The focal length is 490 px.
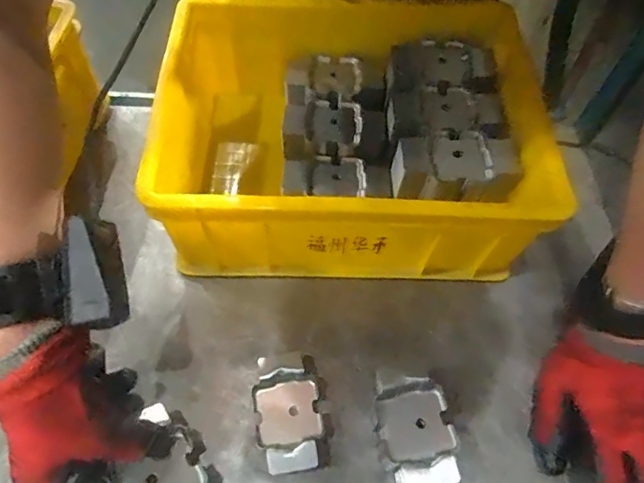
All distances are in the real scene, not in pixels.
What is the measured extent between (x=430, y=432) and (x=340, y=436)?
0.075 metres

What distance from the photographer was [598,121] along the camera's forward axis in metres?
0.519

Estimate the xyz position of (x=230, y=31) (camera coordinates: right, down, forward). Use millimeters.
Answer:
(-94, -216, 494)

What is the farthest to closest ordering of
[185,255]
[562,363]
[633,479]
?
[185,255] → [562,363] → [633,479]

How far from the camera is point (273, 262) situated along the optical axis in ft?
1.451

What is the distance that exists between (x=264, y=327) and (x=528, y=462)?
24.3cm

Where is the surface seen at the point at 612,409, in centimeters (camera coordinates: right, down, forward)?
(21.9, 12.7, 37.5)

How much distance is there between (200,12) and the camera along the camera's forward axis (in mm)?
476

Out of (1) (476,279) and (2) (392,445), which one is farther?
(1) (476,279)

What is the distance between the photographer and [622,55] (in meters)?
0.490

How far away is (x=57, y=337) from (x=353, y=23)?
40.1 centimetres

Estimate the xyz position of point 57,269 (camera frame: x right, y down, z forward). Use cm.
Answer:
(-16.2, 1.7, 29.6)

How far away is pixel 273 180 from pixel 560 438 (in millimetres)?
350

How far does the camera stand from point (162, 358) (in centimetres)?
42.8

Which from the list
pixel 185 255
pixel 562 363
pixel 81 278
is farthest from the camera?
pixel 185 255

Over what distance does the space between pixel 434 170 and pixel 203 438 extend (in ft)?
0.967

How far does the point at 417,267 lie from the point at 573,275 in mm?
155

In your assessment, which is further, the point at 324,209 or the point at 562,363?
the point at 562,363

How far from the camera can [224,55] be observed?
518 mm

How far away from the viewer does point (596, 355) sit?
1.313 ft

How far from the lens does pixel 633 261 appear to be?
0.355 meters

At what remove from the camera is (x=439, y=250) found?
1.410 ft
